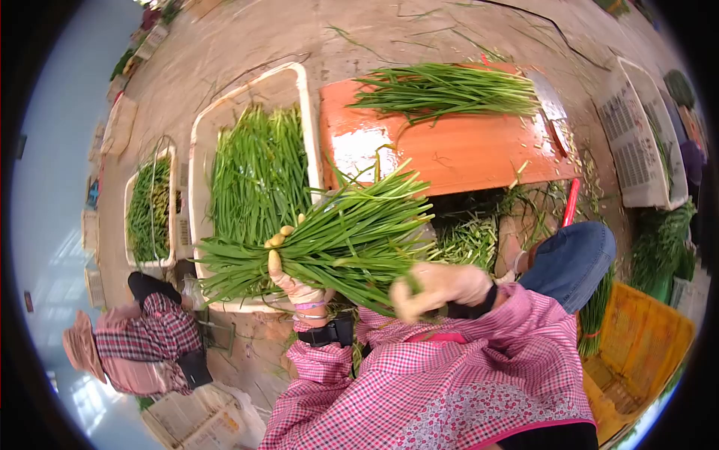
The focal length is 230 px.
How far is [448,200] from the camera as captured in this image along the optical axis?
760mm

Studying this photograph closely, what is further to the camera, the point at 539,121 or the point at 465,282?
the point at 539,121

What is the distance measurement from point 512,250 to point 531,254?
0.479ft

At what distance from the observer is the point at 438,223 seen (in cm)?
77.2

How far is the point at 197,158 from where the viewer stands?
61.8 centimetres

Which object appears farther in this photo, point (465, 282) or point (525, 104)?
point (525, 104)

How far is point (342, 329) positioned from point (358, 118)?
51.5 centimetres

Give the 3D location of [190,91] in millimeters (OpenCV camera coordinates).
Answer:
(-1252, -900, 1120)

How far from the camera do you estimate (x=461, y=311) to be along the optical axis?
1.085 ft

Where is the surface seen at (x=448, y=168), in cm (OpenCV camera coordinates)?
(20.5, -11.9, 53.4)

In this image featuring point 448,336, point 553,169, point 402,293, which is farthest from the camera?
point 553,169

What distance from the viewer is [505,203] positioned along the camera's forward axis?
749mm

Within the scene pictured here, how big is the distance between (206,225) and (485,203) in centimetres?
95.7

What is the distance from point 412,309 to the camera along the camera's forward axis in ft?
0.868

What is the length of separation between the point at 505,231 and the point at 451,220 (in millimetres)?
201

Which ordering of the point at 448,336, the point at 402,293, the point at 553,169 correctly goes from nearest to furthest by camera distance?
the point at 402,293 < the point at 448,336 < the point at 553,169

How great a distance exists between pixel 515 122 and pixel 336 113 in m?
0.503

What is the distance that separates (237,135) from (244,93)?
146 millimetres

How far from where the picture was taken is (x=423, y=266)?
0.295 metres

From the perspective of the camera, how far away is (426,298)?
0.267 m

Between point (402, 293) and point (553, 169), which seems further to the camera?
point (553, 169)

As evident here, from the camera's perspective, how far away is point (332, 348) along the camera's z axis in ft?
1.106

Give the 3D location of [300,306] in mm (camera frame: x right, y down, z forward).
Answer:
(-114, 155, 374)
